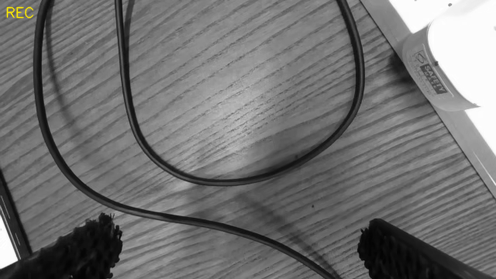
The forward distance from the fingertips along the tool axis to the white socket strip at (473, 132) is 6.3cm.
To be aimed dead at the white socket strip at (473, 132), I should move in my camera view up.
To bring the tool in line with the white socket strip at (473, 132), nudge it right.
